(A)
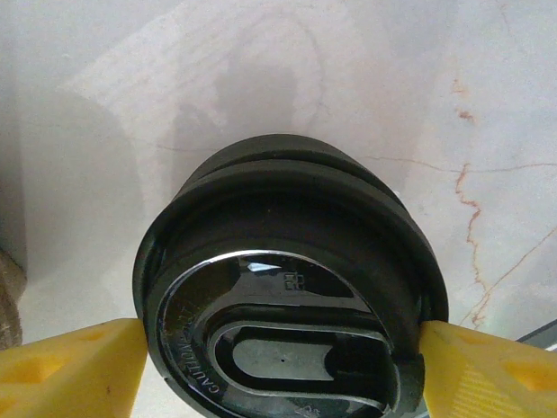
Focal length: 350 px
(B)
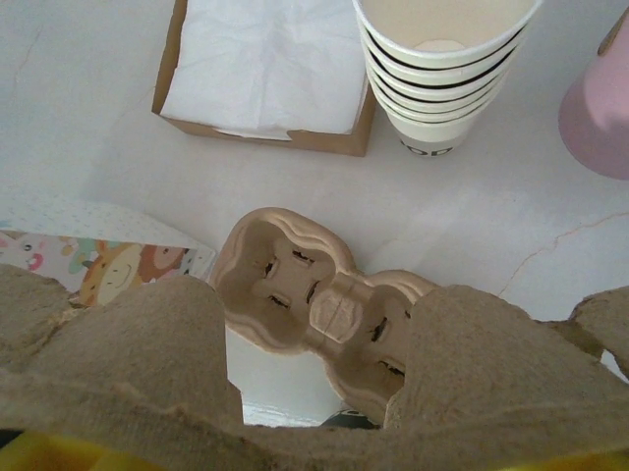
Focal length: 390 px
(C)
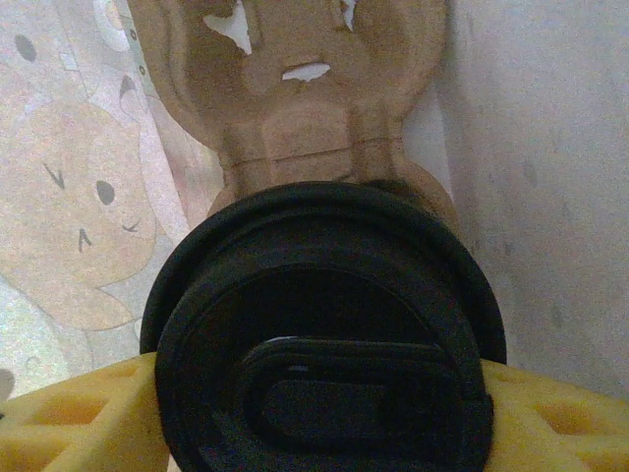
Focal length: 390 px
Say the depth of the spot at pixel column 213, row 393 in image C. I'd estimate 8.1 centimetres.
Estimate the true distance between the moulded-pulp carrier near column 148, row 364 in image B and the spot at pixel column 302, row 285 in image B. About 26.3 centimetres, straight-line.
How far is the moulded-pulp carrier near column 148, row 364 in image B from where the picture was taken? Approximately 6.8 centimetres.
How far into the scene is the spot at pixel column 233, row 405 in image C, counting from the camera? Depth: 8.0 centimetres.
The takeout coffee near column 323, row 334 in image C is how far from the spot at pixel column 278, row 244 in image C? approx 2.1 centimetres
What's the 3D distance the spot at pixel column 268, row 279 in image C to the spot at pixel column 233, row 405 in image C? That's roughly 2.9 centimetres.
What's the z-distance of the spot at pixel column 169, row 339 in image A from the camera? I'd say 9.6 centimetres.
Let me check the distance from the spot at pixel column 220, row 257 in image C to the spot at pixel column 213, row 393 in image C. Roughly 2.9 centimetres in a straight line.
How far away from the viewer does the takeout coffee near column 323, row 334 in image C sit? It's about 7.9 centimetres away.
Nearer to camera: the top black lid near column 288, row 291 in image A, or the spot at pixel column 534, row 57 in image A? Should be the top black lid near column 288, row 291 in image A.
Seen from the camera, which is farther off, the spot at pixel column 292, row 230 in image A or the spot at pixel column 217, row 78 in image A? It's the spot at pixel column 217, row 78 in image A.
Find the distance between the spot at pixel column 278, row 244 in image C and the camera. Approximately 7.6 centimetres.
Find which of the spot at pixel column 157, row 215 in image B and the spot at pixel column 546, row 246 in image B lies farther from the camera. I think the spot at pixel column 157, row 215 in image B.
